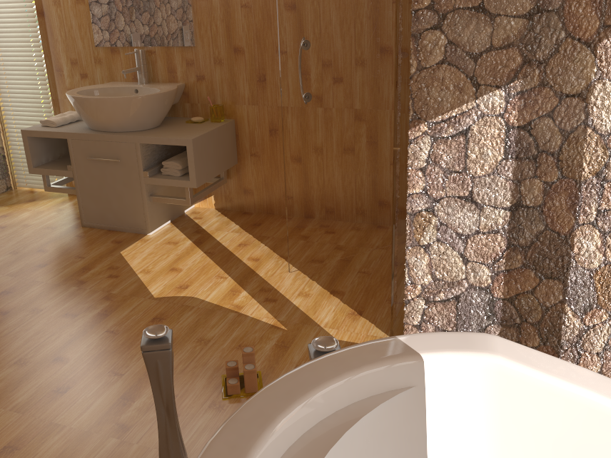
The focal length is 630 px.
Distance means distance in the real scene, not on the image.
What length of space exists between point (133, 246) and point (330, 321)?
4.40 ft

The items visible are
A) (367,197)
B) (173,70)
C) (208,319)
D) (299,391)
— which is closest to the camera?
(299,391)

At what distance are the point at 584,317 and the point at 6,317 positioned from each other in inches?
90.0

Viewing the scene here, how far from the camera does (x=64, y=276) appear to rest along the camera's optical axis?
3.08 metres

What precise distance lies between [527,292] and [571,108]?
0.62m

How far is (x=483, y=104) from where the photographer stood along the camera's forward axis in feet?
6.42

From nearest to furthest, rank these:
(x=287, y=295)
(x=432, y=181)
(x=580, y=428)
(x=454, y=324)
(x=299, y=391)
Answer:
(x=299, y=391) < (x=580, y=428) < (x=432, y=181) < (x=454, y=324) < (x=287, y=295)

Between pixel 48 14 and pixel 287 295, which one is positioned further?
pixel 48 14

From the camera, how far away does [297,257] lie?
2.98 m

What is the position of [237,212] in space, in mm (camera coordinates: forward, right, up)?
(3857, -417, 98)

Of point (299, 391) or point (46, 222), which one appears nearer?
point (299, 391)

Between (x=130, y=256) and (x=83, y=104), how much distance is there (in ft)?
2.85

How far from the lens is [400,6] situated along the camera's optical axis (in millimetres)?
1936

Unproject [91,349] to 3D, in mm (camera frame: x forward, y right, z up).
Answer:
(2459, -837, -469)

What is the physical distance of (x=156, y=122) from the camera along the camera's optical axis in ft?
11.5

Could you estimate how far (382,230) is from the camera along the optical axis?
3.19 meters

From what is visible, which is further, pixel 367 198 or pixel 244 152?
pixel 244 152

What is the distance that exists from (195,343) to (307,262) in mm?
760

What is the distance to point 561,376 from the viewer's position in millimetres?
1098

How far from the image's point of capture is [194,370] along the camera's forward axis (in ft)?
7.56

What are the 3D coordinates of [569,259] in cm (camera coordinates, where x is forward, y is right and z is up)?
(204, 84, -10)

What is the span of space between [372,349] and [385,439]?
160mm

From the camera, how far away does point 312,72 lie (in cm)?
272
